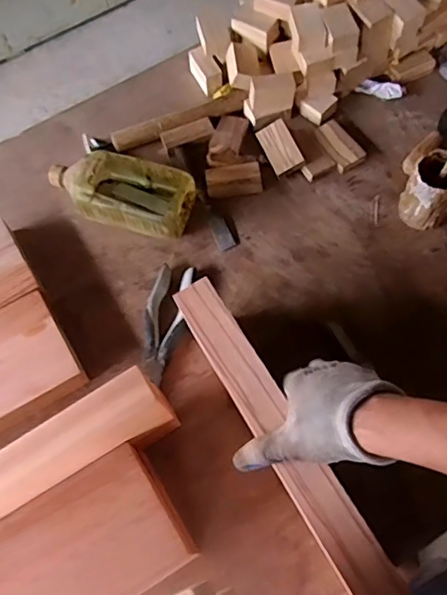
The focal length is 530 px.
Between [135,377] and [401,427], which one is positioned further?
[135,377]

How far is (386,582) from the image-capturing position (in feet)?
1.524

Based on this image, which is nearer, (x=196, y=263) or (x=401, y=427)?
(x=401, y=427)

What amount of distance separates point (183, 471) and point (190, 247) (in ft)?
1.039

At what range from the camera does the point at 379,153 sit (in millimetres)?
818

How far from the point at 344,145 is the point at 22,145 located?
1.636 feet

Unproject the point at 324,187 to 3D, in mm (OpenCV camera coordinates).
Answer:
(151, -164, 810)

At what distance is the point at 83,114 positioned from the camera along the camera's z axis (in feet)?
2.802

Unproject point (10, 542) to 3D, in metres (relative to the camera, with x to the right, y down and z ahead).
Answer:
(-0.218, 0.252, 0.533)

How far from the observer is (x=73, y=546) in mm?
536

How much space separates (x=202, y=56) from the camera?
863 millimetres

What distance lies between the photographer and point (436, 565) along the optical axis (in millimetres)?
811

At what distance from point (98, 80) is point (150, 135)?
1177 millimetres

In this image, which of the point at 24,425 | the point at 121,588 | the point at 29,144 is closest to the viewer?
the point at 121,588

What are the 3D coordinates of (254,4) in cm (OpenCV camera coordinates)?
(4.7, -44.4, 83.0)

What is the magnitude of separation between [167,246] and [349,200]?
27.6 cm

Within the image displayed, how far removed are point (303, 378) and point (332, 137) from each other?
1.515ft

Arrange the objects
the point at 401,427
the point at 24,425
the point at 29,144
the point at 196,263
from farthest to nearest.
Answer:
1. the point at 29,144
2. the point at 196,263
3. the point at 24,425
4. the point at 401,427

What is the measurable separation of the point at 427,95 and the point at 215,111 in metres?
0.335

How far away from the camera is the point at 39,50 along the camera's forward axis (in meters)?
1.973

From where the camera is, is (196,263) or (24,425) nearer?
(24,425)

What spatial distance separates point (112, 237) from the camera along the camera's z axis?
2.604 feet

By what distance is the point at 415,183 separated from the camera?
71.5 cm
